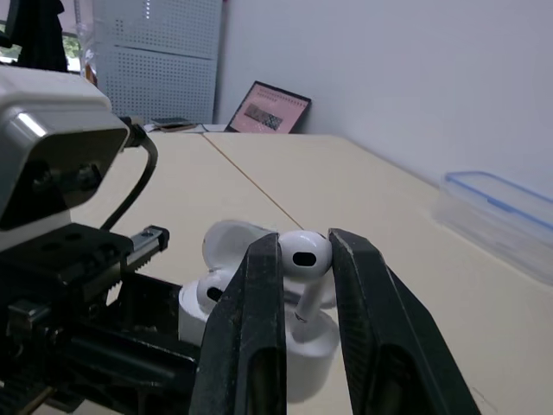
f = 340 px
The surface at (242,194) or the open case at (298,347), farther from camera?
the surface at (242,194)
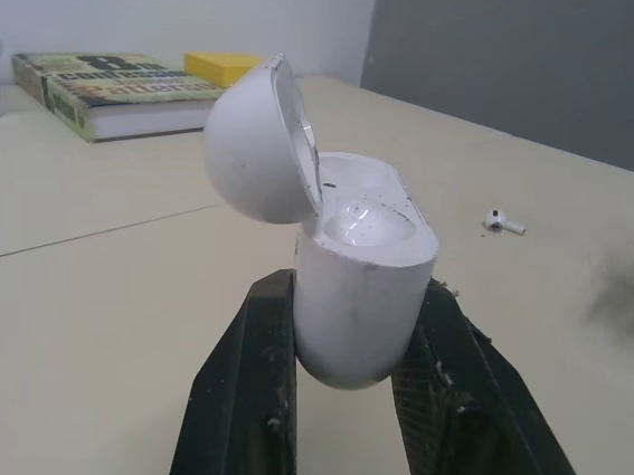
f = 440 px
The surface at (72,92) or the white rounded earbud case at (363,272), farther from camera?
the surface at (72,92)
